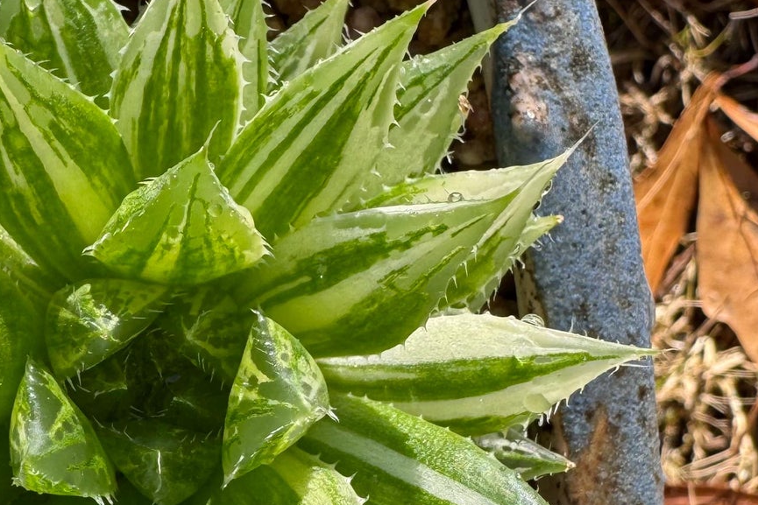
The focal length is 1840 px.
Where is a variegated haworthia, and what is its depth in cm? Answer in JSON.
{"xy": [158, 389], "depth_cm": 16.6}
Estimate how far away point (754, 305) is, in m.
0.257
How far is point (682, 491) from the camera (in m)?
0.261
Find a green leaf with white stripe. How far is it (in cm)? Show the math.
Location: (478, 372)
Opposite edges: (326, 379), (648, 352)
Size in pixels = sqrt((648 - 326)**2 + (379 - 352)**2) = 323 px
Real size ~ 2.9 cm
Distance = focal length * real size / size in pixels = 1840 * 2.9 / 323 = 16.5 cm
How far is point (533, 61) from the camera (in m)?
0.189
